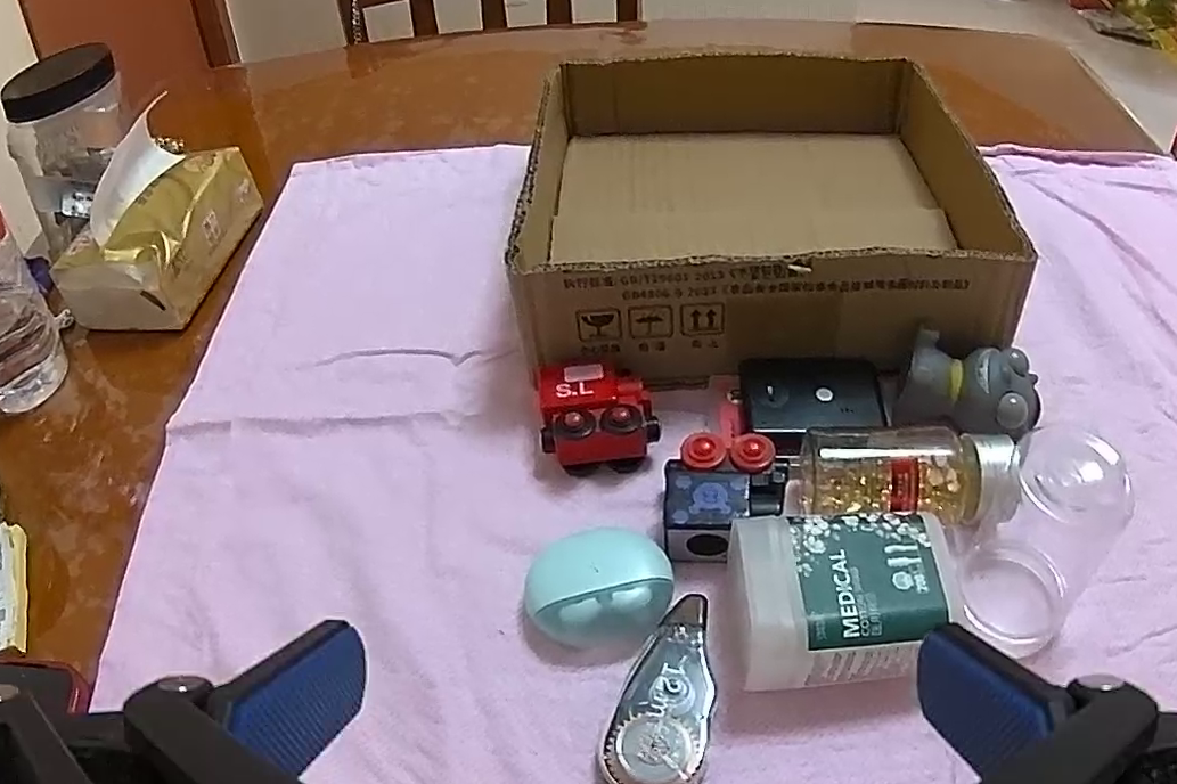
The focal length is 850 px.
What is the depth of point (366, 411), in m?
0.417
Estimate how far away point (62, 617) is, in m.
0.336
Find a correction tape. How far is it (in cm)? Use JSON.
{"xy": [659, 718], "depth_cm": 30.0}
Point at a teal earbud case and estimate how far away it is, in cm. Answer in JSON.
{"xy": [598, 584], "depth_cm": 32.3}
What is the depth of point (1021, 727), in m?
0.099
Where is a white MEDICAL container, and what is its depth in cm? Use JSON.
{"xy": [835, 601], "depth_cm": 29.3}
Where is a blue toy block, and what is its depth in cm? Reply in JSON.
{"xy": [716, 507], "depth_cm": 34.0}
